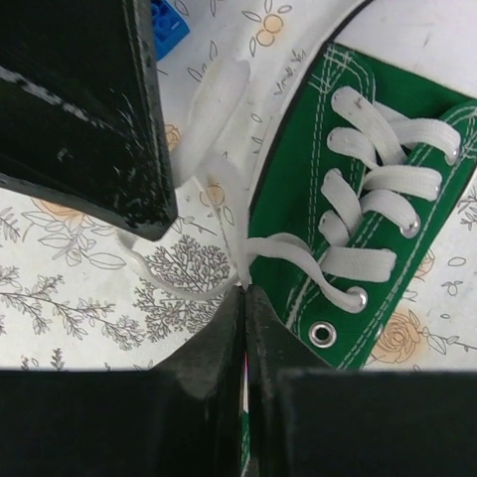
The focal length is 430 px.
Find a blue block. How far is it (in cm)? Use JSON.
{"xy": [169, 25], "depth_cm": 20.1}
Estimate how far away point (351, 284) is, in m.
0.150
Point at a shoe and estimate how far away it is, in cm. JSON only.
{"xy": [389, 128], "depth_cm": 15.9}
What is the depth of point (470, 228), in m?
0.209
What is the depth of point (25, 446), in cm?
3.1
